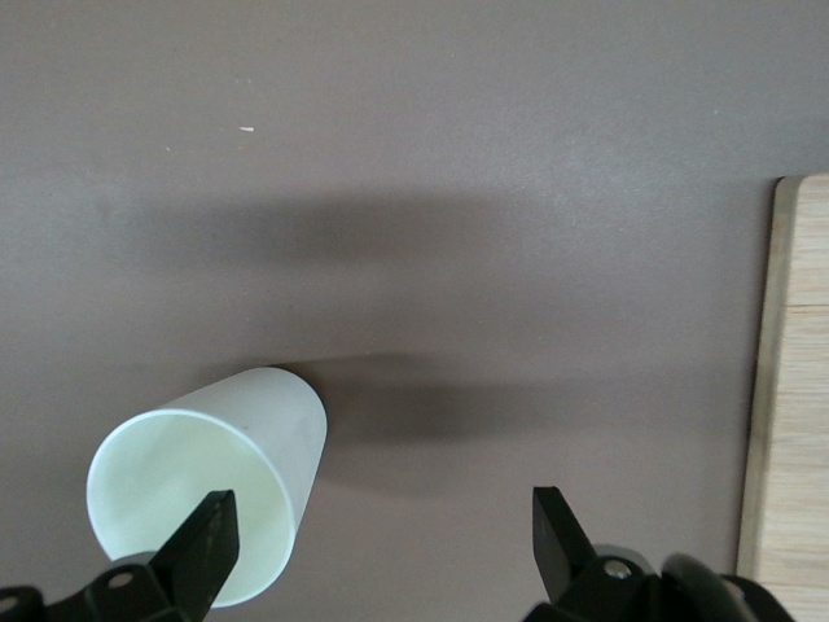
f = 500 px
(1) which way does the wooden board at (784, 537) need to move to get to the thin-walled white cup at (246, 434)? left or right?
Solution: Left.
(2) If the robot picked up the wooden board at (784, 537), which way would it have to carry it in the image to reach the thin-walled white cup at (246, 434), down or up?
Solution: Up.
